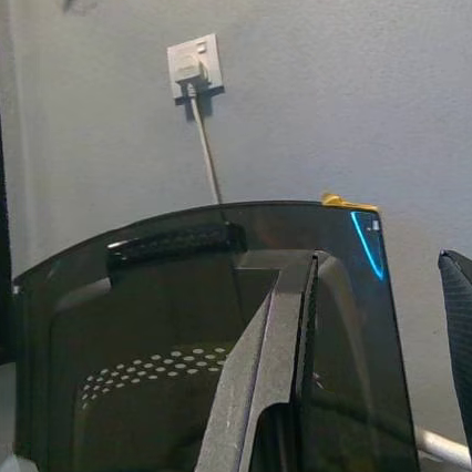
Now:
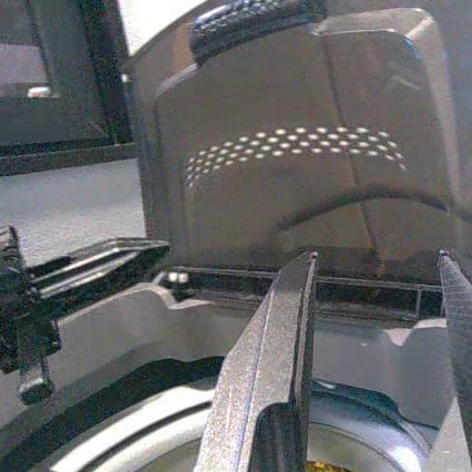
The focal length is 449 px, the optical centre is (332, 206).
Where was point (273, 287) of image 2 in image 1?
on the gripper
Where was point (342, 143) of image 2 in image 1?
hidden
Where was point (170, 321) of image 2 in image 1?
out of view
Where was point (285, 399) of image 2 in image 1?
on the gripper
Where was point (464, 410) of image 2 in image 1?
on the gripper
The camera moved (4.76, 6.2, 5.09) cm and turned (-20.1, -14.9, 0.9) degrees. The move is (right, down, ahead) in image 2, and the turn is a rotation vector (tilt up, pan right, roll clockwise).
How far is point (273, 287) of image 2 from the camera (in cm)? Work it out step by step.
Match in image 1: it moves with the camera, so can't triangulate
Depth ≈ 8.8 cm
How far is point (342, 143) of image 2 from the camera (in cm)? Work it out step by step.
Match in image 1: hidden, so can't triangulate
Depth ≈ 38.7 cm
